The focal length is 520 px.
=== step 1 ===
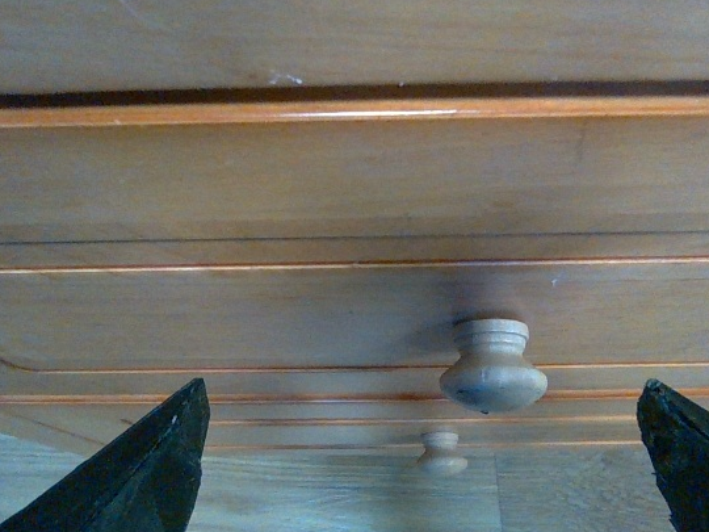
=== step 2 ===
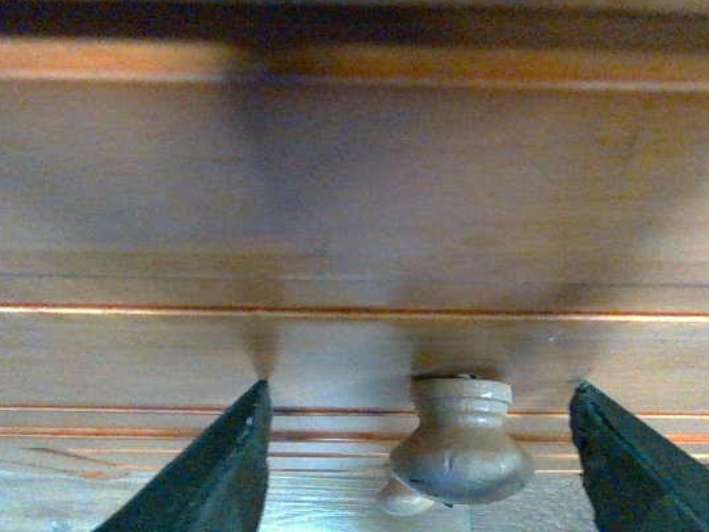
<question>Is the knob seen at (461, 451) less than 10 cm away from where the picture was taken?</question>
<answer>yes</answer>
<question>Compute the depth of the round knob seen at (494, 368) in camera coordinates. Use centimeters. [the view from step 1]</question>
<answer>about 10.4 cm</answer>
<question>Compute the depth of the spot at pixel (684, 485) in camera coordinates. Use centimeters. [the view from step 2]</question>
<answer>about 6.8 cm</answer>
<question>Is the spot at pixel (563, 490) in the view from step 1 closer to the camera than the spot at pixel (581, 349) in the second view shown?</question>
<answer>no</answer>
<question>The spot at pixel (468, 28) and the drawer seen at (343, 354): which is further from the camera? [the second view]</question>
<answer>the drawer seen at (343, 354)</answer>
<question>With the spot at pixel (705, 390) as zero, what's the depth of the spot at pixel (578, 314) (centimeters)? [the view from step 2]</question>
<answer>about -2.9 cm</answer>
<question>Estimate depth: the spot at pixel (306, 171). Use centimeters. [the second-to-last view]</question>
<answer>about 7.2 cm</answer>
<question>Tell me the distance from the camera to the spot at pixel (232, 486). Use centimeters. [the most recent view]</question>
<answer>about 7.7 cm</answer>
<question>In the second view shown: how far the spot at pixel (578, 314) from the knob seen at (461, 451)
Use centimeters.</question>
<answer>about 3.1 cm</answer>
